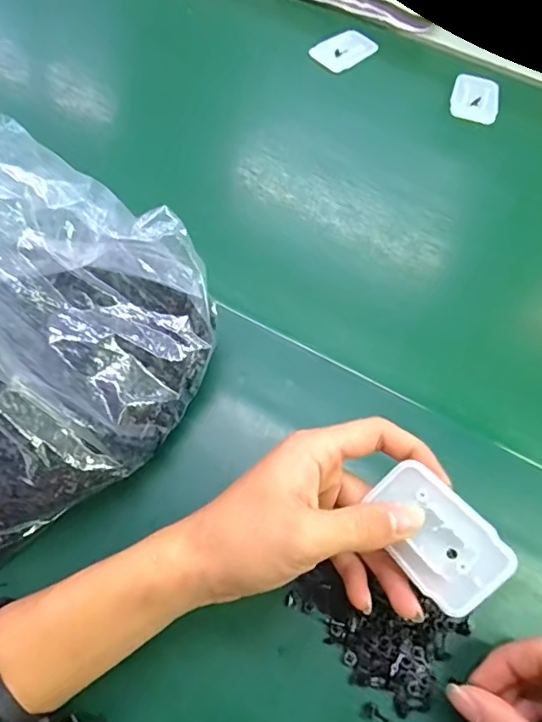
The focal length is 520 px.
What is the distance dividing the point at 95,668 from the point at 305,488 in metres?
0.130

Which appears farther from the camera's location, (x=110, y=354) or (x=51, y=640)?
(x=110, y=354)

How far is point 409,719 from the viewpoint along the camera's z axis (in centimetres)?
27.2

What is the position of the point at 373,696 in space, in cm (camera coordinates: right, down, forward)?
(5.4, 17.7, 27.5)

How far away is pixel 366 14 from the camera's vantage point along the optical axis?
0.566 meters

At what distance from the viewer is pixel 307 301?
418 mm

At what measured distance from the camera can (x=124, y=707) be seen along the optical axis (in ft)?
0.889

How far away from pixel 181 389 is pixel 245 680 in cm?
16.4

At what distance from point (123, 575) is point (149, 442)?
8.3 centimetres

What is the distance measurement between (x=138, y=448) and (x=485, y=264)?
798 millimetres

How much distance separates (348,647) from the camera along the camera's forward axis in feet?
0.929

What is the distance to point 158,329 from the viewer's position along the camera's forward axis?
1.023 ft

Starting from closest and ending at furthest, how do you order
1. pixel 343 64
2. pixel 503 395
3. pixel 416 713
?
pixel 416 713 < pixel 343 64 < pixel 503 395

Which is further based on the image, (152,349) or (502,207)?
(502,207)

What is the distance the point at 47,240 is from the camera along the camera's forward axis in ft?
0.991

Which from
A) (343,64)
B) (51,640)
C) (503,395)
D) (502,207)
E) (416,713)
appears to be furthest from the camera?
(503,395)

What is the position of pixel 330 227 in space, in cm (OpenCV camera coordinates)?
(4.8, -11.0, 42.8)

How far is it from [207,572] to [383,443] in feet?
0.346

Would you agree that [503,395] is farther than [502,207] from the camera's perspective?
Yes

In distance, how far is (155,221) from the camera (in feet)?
1.013

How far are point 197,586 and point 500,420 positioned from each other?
879mm

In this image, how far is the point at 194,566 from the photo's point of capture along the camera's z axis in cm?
23.7

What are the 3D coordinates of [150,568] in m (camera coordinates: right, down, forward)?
(-0.055, 0.094, 0.237)
